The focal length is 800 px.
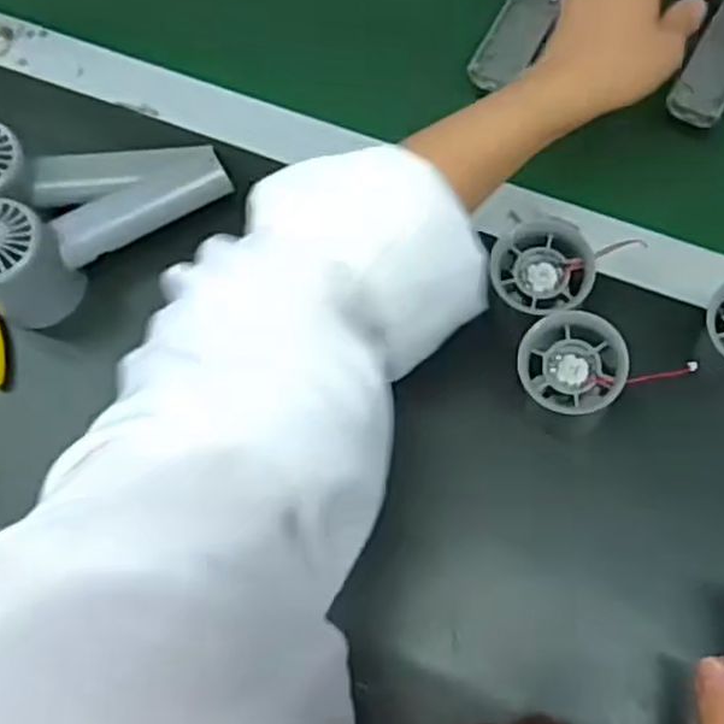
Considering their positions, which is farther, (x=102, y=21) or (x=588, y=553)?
(x=102, y=21)

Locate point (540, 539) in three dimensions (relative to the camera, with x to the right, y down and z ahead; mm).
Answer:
(111, 109, 465)

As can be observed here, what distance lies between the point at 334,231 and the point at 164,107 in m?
0.28

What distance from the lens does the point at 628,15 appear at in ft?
1.36

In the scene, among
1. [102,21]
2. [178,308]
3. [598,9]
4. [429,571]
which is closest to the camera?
[178,308]

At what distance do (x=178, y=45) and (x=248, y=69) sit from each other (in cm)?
6.6

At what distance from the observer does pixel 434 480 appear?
49.1cm

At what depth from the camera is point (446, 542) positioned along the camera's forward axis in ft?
1.59

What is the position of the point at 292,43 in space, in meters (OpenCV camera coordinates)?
(-0.057, -0.307, 0.850)

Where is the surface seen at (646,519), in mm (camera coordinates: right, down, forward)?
(167, 92, 434)

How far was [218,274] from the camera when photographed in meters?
0.36

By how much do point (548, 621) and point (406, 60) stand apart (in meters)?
0.62

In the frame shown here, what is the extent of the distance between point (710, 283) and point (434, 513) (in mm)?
213

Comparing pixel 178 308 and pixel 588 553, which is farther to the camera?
pixel 588 553

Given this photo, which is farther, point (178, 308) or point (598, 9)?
point (598, 9)

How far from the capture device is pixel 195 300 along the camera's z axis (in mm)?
353

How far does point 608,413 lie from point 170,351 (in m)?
0.25

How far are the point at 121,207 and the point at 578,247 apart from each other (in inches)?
10.63

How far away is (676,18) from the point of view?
1.422 ft

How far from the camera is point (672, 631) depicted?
1.348ft

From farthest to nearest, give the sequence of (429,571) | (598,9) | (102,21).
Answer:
(102,21) → (429,571) → (598,9)

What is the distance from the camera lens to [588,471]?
1.500ft

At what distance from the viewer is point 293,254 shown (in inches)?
14.15
